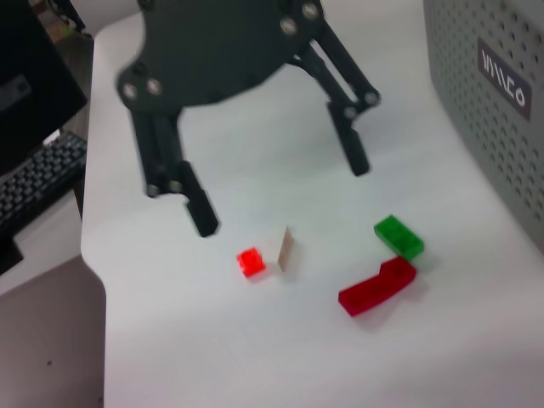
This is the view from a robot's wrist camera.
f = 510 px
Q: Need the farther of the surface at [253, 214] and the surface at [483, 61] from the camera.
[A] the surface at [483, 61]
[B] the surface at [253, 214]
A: [B]
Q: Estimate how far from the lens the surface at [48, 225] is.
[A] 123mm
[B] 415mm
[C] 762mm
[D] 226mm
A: [C]
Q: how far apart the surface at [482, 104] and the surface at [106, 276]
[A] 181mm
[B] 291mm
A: [B]
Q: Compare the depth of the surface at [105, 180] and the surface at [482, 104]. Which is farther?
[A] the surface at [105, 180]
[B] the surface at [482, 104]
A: [A]
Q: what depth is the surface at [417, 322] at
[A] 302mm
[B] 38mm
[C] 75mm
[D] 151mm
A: [A]
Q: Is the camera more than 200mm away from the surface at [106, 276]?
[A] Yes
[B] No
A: [A]
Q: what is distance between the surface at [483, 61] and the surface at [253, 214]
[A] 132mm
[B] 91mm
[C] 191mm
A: [C]
